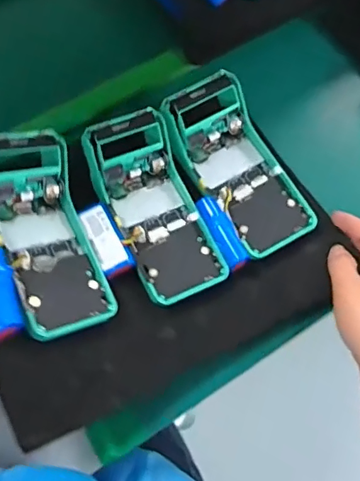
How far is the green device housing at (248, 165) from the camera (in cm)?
46.3
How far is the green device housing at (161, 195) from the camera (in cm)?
43.2
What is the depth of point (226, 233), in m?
0.428
